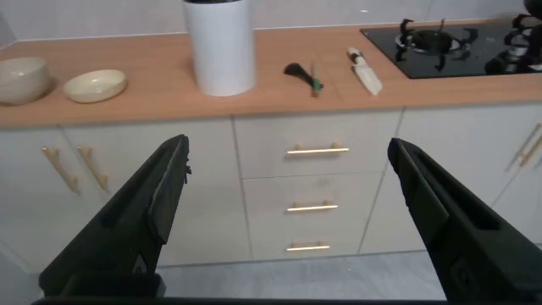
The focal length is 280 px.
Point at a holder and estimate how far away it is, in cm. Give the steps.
Position in the image: (219, 44)
Endpoints: (192, 49), (253, 44)
Size in pixels = √((253 − 192)² + (49 − 44)²) = 61 px
Actual size ≈ 12.4 cm
Distance = focal length × actual size / size in pixels = 280 × 12.4 / 61 = 56.9 cm
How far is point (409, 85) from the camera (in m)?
0.647
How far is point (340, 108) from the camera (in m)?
0.594
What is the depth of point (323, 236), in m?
0.940
